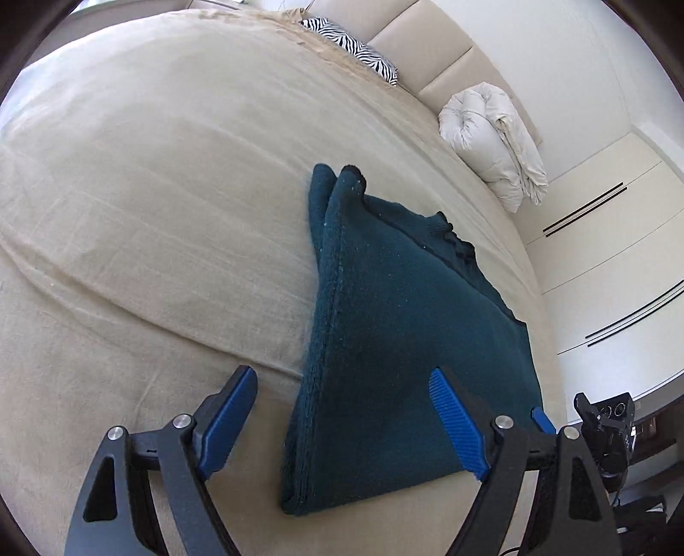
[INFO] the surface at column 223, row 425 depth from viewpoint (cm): 7
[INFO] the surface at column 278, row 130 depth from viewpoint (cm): 21
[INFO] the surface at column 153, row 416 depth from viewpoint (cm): 8
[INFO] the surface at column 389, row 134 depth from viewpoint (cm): 43
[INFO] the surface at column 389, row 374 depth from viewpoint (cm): 16
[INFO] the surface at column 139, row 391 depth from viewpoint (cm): 8
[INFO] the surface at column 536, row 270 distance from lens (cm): 167
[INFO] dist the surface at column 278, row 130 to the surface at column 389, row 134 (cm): 31
